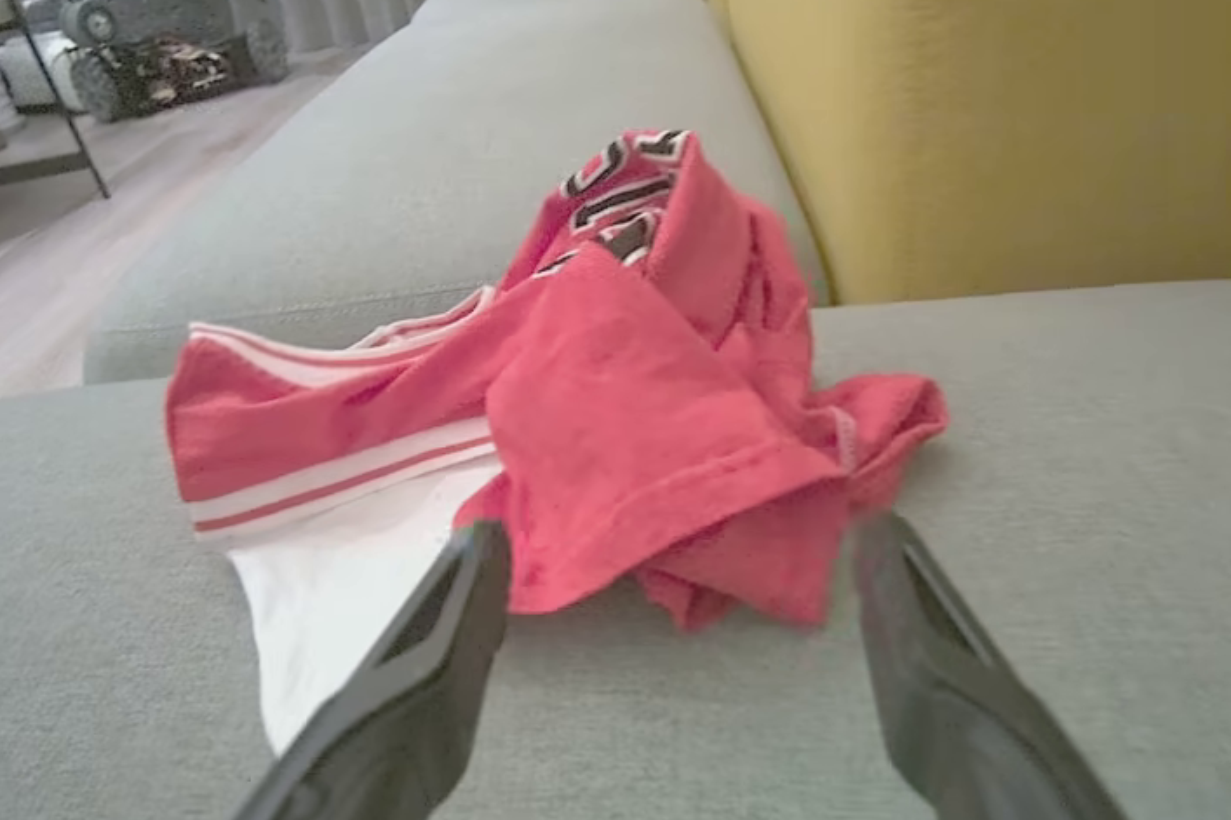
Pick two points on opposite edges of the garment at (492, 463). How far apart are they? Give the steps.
True size ≈ 21.1 cm
Edge pixels: (234, 560), (810, 346)
Size in the image = √((810 - 234)² + (560 - 346)²) = 614 px
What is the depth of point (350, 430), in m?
0.302
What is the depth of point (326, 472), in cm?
30.3
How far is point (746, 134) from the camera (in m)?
0.762
